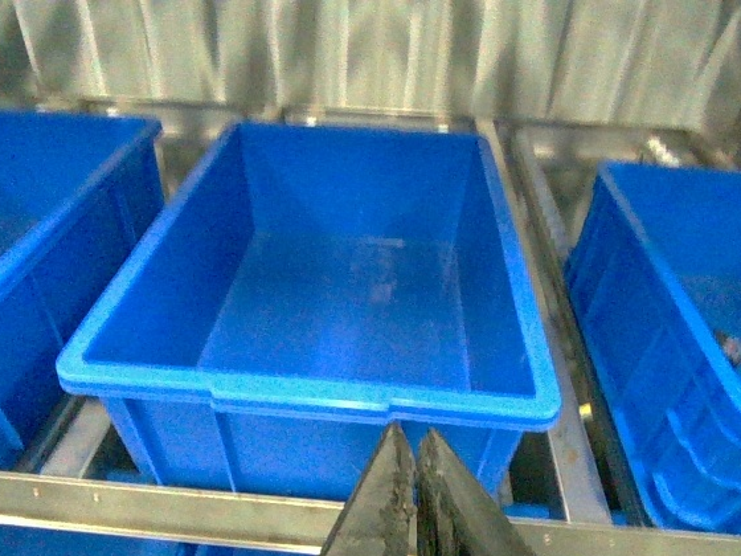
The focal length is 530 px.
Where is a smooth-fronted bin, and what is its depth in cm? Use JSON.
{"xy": [368, 252], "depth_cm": 80.1}
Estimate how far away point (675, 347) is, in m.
0.433
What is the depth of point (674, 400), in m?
0.431
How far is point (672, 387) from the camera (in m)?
0.432
